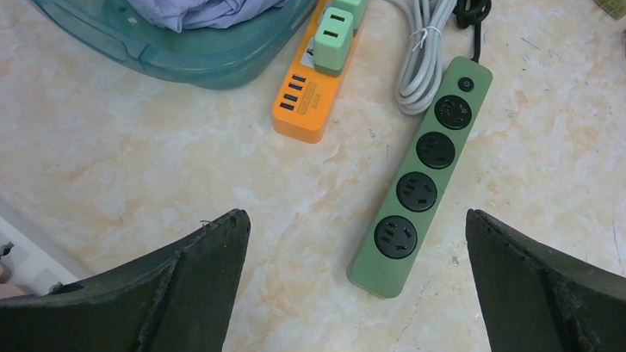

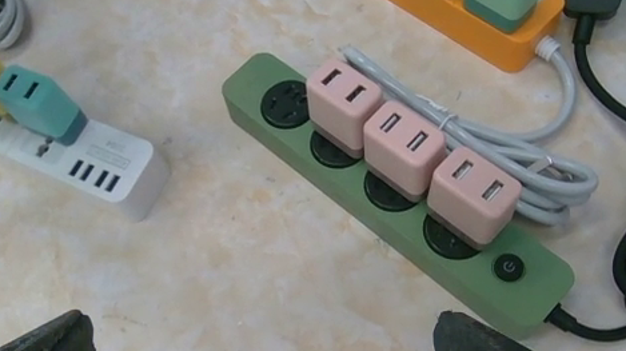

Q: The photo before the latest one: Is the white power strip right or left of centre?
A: left
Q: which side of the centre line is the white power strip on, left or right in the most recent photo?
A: left
